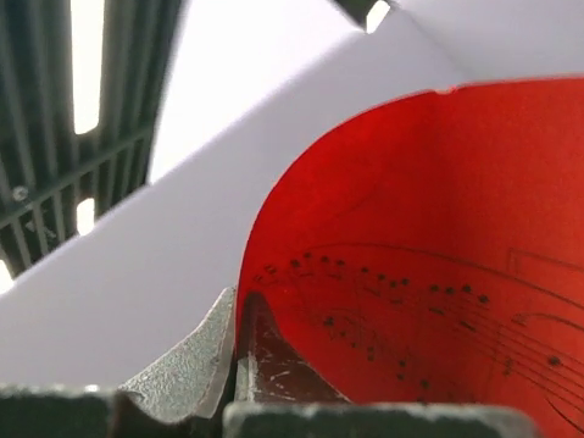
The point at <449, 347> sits 191 mm from the camera.
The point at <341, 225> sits 177 mm from the camera.
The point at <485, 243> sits 186 mm from the camera.
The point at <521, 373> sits 183 mm from the camera.
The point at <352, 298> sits 186 mm from the camera.
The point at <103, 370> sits 397 mm from the camera.
